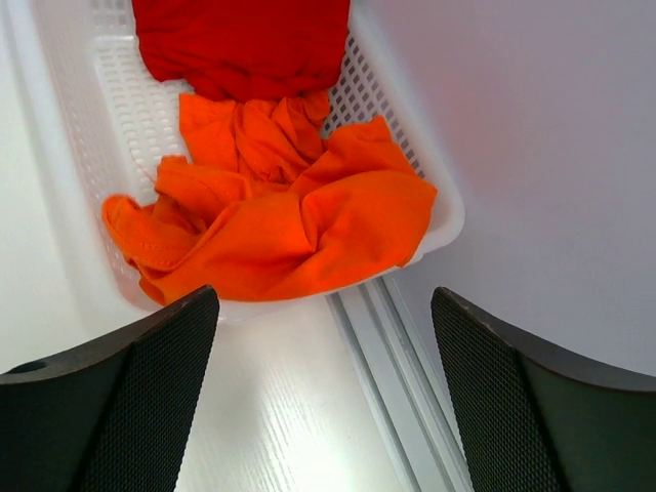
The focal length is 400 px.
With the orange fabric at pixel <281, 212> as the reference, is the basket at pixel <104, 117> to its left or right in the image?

left

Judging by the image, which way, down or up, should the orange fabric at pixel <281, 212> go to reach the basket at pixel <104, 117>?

up

